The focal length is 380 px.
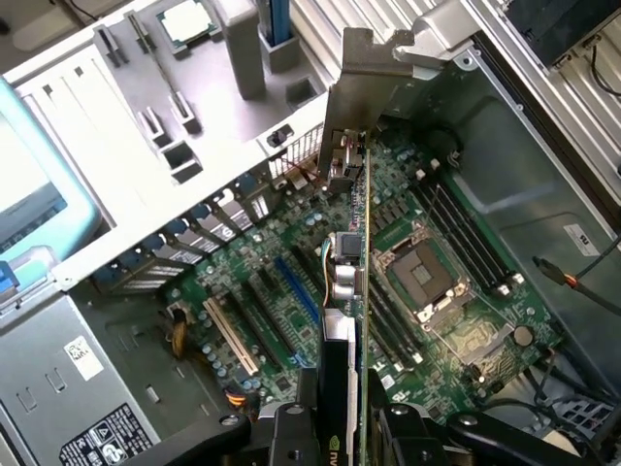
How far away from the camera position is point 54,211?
38.1 centimetres

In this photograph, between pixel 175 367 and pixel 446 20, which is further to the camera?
pixel 175 367

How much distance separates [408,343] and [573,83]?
38.8 centimetres

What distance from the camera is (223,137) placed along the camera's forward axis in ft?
1.41

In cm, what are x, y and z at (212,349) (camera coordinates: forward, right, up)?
(38.2, -9.8, -11.2)

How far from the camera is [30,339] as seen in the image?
24.0cm

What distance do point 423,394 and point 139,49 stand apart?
49.2 centimetres

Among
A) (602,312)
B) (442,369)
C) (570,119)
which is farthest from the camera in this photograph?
(570,119)

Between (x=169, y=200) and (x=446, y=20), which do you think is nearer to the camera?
(x=169, y=200)

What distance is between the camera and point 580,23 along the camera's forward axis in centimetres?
39.4

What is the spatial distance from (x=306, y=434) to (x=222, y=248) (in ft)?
1.07

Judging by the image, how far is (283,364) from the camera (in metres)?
0.39

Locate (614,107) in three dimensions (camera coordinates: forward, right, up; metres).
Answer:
(0.470, 0.379, 0.162)

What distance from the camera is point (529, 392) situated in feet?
1.33

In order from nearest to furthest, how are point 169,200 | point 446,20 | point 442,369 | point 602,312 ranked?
1. point 169,200
2. point 446,20
3. point 602,312
4. point 442,369

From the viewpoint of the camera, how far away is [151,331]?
32.9 cm

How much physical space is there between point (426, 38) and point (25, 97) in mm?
438

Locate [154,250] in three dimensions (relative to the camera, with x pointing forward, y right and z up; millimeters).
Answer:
(291, -118, -10)

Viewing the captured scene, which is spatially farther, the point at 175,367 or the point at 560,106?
the point at 560,106

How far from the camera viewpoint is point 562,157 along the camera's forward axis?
0.27 meters

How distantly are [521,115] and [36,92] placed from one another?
1.639 ft

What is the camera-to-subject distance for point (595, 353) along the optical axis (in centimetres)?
37.8

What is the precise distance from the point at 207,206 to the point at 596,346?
38.7cm
